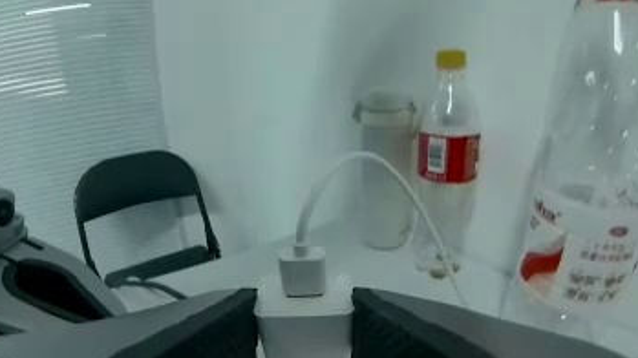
Operator: Verify: width of the red label at [443, 157] > 3 centimeters? Answer yes or no.
Robot: Yes.
Operator: What is the distance between the camera and the red label at [443, 157]? In centimeters, please. Tell me briefly.
Robot: Looks like 25 centimeters.
